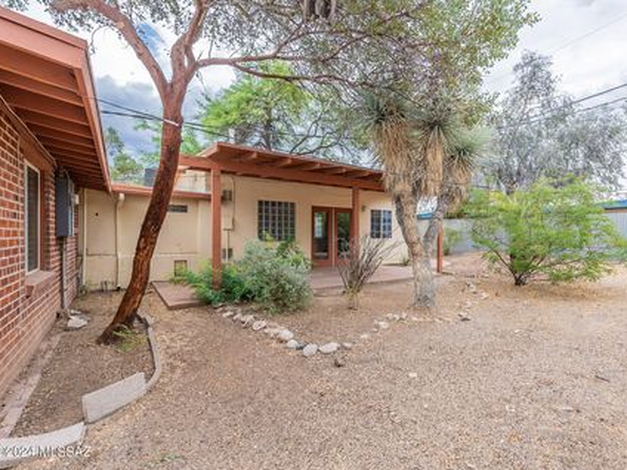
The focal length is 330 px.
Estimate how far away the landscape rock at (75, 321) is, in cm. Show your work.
Opposite edges: (65, 323), (87, 321)
Real size ≈ 33.3 cm
Size in the image = sqrt((87 - 65)^2 + (323 - 321)^2) = 22 px
Depth = focal length * real size / size in the image = 330 * 33.3 / 22 = 499.5 cm
